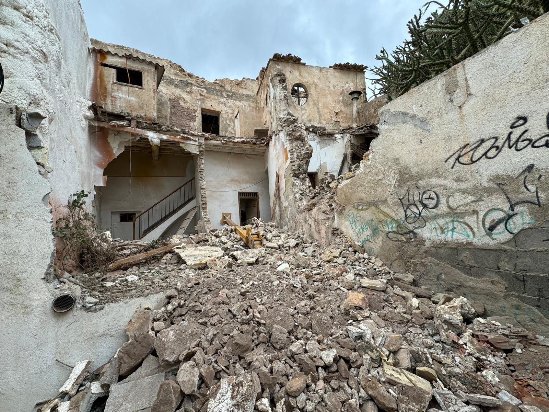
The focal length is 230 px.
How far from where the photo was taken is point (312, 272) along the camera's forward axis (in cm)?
381

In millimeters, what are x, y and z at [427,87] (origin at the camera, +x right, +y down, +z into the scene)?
(2146, -1669, 3254)

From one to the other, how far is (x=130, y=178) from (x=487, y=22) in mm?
12001

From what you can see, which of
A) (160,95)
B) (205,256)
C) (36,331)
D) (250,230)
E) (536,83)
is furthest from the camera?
(160,95)

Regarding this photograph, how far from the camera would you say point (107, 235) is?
566cm

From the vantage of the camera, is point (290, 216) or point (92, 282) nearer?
point (92, 282)

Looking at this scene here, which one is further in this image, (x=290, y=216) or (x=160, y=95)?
(x=160, y=95)

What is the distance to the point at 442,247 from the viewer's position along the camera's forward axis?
311 cm

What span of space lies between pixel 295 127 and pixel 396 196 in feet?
14.8

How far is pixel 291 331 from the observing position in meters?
2.52

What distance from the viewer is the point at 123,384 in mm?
2287

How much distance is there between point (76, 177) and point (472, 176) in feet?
23.2

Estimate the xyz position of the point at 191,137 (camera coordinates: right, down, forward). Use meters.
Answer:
(-3.08, -2.52, 8.57)

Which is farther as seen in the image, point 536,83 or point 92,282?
point 92,282

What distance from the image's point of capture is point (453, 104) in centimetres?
298

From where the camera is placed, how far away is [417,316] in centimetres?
268

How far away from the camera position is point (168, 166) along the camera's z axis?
36.4 feet

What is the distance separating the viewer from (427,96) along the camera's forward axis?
3248mm

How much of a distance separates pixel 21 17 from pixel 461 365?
6.95 metres

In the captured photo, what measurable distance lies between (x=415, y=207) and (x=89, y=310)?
4.81 meters

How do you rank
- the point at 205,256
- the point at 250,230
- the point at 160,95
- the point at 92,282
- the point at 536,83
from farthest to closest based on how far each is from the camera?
the point at 160,95 → the point at 250,230 → the point at 205,256 → the point at 92,282 → the point at 536,83

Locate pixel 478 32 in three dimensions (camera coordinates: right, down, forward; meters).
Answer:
(3.61, -3.07, 4.11)

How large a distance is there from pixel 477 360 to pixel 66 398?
4477mm
